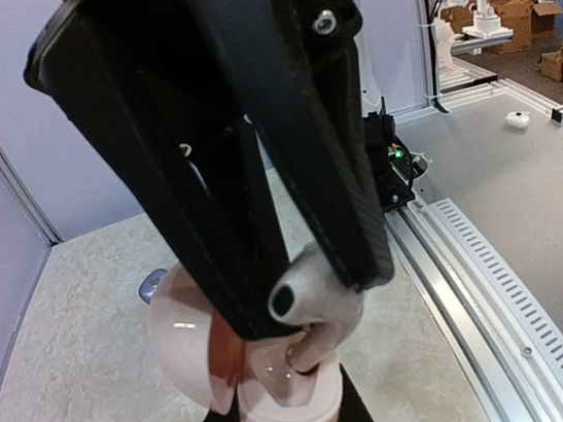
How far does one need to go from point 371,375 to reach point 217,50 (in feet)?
1.234

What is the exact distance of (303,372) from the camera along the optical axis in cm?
6.3

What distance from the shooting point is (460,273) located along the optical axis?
410 mm

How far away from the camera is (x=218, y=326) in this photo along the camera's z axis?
0.205ft

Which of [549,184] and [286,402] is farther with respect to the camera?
[549,184]

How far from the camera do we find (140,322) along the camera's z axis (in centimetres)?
49.2

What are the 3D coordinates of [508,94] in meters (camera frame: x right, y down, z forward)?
(0.578, -0.292, 0.727)

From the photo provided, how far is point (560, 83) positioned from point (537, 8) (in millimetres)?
1453

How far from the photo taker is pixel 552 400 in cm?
24.7

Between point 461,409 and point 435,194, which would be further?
point 435,194

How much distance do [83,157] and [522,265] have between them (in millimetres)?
849

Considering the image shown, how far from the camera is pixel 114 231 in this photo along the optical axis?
2.342 feet

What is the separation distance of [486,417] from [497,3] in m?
3.973

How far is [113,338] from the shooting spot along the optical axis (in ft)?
1.568

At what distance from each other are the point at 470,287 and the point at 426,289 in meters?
0.058

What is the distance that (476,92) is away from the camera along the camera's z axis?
30.46 inches

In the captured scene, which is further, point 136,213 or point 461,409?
point 136,213

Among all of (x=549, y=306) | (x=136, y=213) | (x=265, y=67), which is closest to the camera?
(x=265, y=67)

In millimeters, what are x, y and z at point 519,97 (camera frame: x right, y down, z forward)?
(595, -279, 705)

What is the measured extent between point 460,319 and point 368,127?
0.302 metres

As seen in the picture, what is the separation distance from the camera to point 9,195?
2.209 feet

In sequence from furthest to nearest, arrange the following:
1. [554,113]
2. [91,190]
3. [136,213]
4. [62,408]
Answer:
[136,213]
[91,190]
[554,113]
[62,408]

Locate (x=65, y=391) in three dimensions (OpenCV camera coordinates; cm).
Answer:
(-32.5, 27.5, 41.2)
